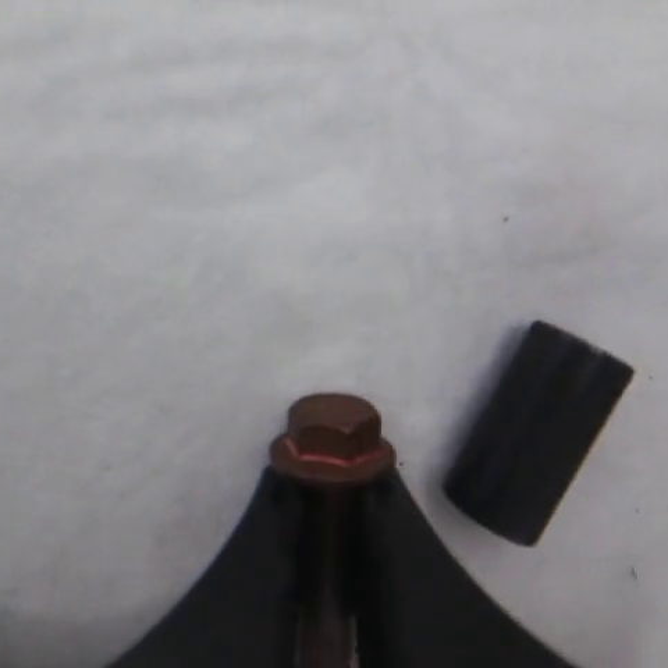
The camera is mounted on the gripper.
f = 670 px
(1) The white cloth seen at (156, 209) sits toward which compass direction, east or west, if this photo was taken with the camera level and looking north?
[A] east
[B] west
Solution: B
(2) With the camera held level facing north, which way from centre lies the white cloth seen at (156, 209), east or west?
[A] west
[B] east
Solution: A
